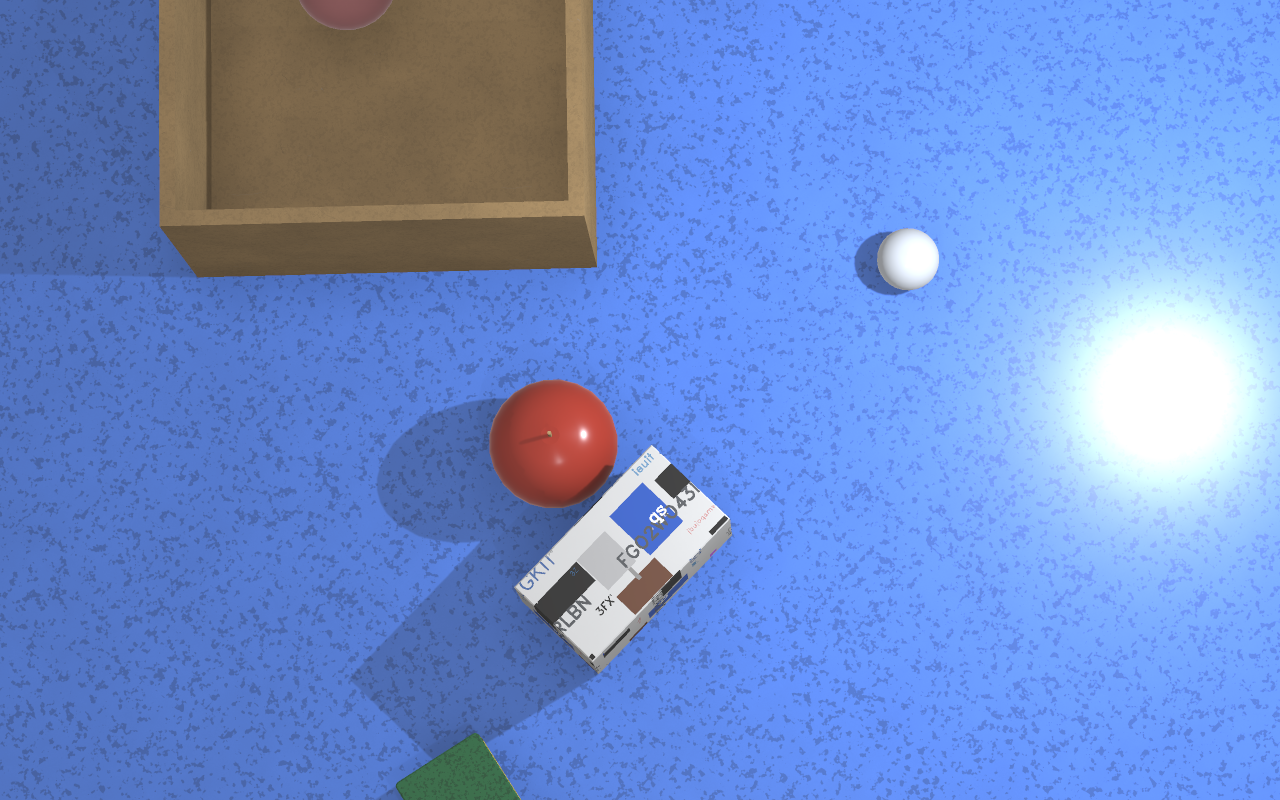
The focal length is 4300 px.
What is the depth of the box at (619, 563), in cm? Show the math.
Physical span ≈ 12.5 cm
Edge pixels: (555, 631), (694, 486)
Span in the image = sqrt((694 - 555)^2 + (631 - 486)^2) = 201 px
Depth = focal length * physical span / span in the image = 4300 * 12.5 / 201 = 267.4 cm
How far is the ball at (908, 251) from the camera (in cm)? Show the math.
Physical span ≈ 3.9 cm
Edge pixels: (908, 228), (908, 289)
Span in the image = 289 - 228 = 61 px
Depth = focal length * physical span / span in the image = 4300 * 3.9 / 61 = 274.9 cm
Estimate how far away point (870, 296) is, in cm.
277.4
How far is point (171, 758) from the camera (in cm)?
274.4
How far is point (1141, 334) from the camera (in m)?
2.76
